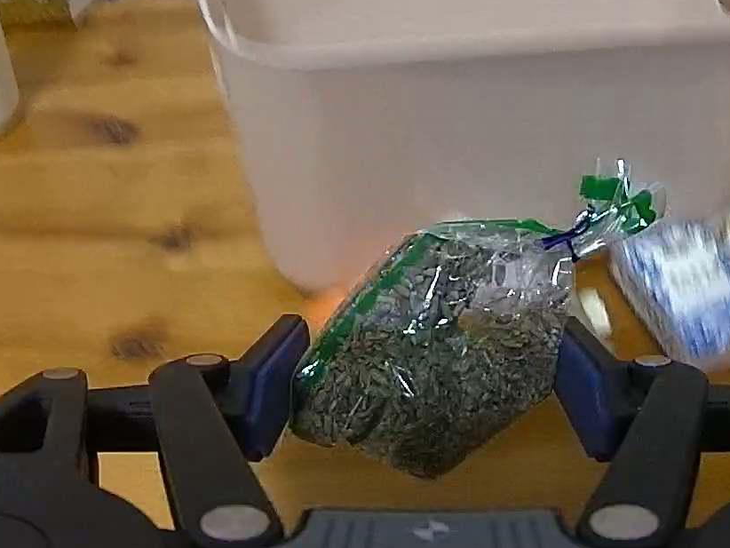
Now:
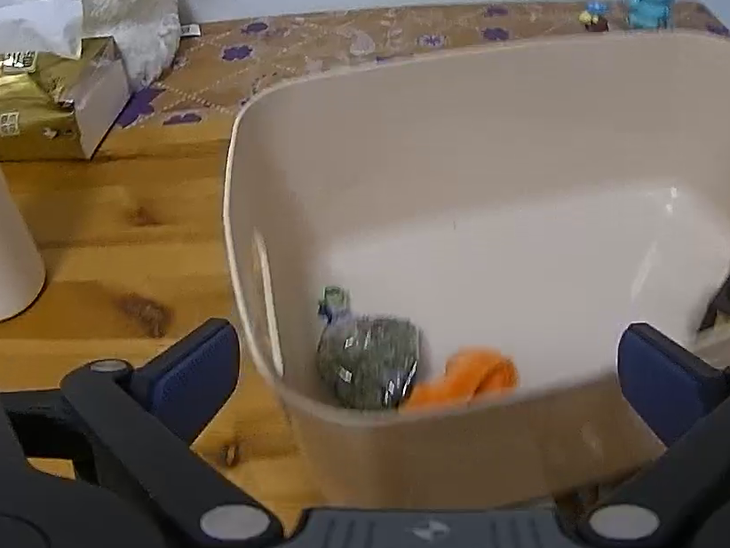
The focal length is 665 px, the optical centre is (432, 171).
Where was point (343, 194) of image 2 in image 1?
[314, 14]
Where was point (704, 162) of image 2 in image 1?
[669, 14]
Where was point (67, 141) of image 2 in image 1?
[56, 5]
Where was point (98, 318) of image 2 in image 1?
[66, 135]
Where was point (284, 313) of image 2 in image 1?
hidden
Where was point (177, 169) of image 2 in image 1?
[158, 26]
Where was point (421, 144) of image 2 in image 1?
out of view
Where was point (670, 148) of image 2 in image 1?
[635, 1]
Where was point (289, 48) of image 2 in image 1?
out of view
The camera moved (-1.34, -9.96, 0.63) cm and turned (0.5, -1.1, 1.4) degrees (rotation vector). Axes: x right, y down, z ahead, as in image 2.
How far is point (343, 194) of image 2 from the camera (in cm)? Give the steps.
Match in image 1: (314, 14)
Lens distortion: small
With the camera's turn undone = (314, 14) rotated by (-0.5, 1.1, -1.4) degrees = (324, 23)
Parallax in y = 23 - 194 = -171 px
Pixels from centre = 23 - 171 = -148 px
Depth = (focal length · move down - pixels from centre · move ahead) / parallax = (665 · (-9.96) - (-148) · 0.63) / (-171) = (-6623.4 - (-93.24)) / (-171) = -6530.16 / (-171) = 38.2 cm
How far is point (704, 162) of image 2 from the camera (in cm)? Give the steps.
Match in image 1: (669, 14)
Lens distortion: too large to triangulate
Depth ≈ 40.6 cm
